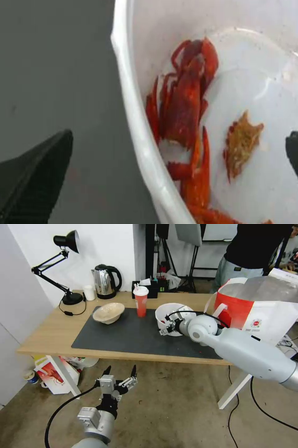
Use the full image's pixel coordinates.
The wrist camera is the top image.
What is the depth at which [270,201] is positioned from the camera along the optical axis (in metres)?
0.182

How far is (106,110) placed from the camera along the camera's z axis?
192 millimetres

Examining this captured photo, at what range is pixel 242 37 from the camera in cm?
23.4

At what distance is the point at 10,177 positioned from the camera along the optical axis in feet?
0.276

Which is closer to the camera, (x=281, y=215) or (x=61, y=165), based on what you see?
(x=61, y=165)

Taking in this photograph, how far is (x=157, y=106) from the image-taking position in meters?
0.192

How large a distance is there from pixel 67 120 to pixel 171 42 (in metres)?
0.091

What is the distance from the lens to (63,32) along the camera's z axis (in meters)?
0.213

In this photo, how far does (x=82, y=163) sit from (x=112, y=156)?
20mm

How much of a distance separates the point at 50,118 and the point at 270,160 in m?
0.167

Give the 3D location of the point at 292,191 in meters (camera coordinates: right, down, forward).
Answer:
(0.111, 0.046, 0.189)

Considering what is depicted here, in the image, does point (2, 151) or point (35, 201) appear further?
point (2, 151)

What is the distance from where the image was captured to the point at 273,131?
0.206 metres

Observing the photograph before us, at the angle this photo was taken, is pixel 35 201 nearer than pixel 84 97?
Yes

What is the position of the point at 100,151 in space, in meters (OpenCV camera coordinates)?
(-0.033, 0.021, 0.179)

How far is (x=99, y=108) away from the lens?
19.2 centimetres

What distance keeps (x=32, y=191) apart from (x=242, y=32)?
0.683 ft
